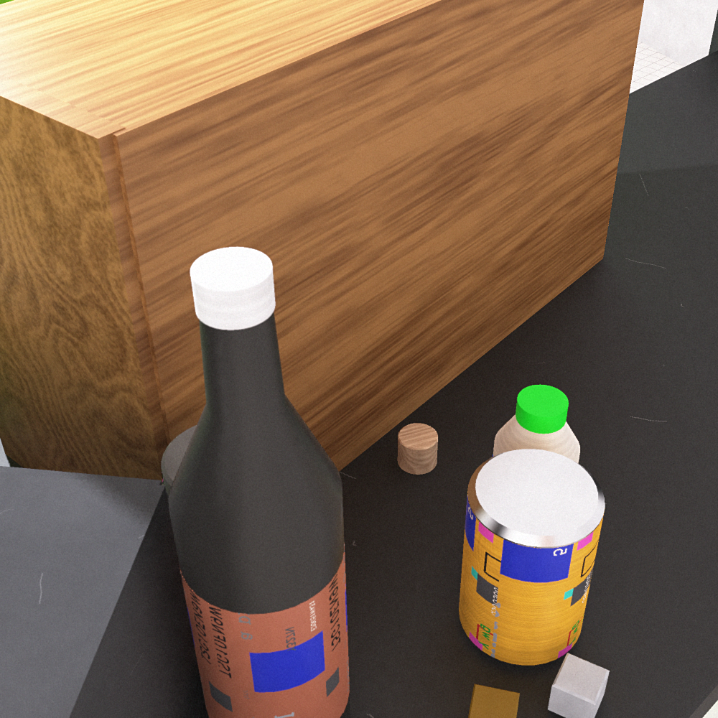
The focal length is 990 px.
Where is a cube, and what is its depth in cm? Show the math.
Pixel: (578, 688)
Opposite edges: (554, 680), (601, 699)
Size in pixels = √((601 - 554)² + (699 - 680)²) = 51 px
True size ≈ 2.6 cm
Depth = focal length × true size / size in pixels = 990 × 2.6 / 51 = 50.5 cm
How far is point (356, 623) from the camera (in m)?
0.602
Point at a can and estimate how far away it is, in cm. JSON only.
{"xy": [528, 555], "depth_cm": 51.4}
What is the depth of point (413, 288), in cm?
68.6
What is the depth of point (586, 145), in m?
0.807
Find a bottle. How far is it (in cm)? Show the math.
Pixel: (258, 516)
Opposite edges: (171, 487), (341, 480)
Size in pixels = √((341 - 171)² + (487 - 480)²) = 170 px
True size ≈ 7.3 cm
Depth = focal length × true size / size in pixels = 990 × 7.3 / 170 = 42.5 cm
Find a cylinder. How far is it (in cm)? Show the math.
Pixel: (417, 448)
Opposite edges: (417, 423), (417, 474)
Size in pixels = 474 - 423 = 51 px
True size ≈ 3.6 cm
Depth = focal length × true size / size in pixels = 990 × 3.6 / 51 = 69.9 cm
